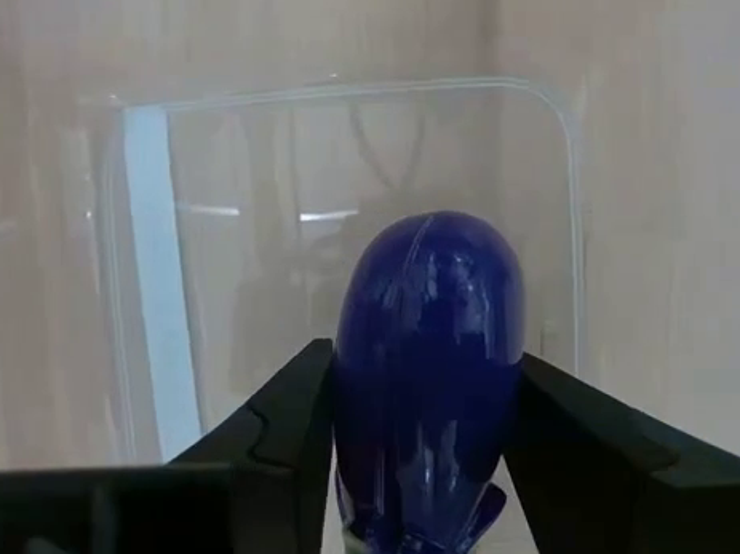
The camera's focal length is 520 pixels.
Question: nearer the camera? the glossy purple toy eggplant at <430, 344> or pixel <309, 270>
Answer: the glossy purple toy eggplant at <430, 344>

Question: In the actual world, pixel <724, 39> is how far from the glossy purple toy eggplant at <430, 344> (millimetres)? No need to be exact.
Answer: 108 millimeters

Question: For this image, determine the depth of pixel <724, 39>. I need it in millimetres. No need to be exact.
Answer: 123 millimeters

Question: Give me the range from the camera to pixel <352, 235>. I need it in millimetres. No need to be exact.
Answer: 131 millimeters

